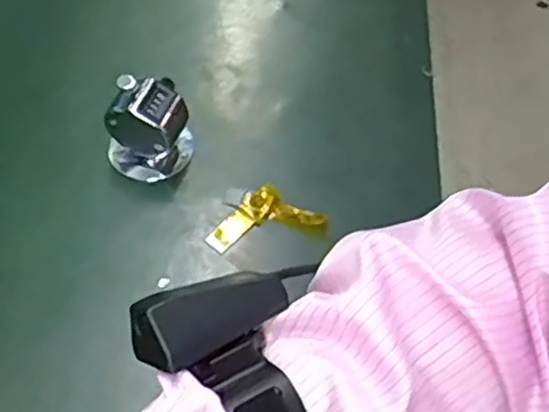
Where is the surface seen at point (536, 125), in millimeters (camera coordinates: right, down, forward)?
(606, -186, 1624)

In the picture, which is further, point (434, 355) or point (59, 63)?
point (59, 63)

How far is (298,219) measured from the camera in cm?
43.3

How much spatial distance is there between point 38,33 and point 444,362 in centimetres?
38.7

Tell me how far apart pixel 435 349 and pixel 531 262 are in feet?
0.195

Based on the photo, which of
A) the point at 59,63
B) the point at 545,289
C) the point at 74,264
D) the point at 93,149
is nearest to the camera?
the point at 545,289

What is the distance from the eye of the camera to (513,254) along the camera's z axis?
0.333 meters

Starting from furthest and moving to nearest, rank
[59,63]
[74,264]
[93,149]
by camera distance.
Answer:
1. [59,63]
2. [93,149]
3. [74,264]

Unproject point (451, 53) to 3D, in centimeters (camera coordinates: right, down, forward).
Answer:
(42.1, -36.1, 167.1)

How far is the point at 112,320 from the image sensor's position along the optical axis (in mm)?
393

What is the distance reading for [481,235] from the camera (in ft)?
1.182

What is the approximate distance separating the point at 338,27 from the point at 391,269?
0.890ft

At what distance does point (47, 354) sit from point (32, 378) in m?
0.015

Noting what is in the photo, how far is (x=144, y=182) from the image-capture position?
450mm

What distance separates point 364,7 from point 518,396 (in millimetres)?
334

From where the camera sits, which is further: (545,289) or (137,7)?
(137,7)

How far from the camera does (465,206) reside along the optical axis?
37.6 centimetres

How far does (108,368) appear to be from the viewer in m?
0.379

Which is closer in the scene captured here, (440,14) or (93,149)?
(93,149)

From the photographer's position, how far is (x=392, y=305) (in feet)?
1.045

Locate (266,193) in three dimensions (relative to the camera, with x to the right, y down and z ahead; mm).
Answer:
(-5, -8, 436)

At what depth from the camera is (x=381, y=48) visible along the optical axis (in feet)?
1.750
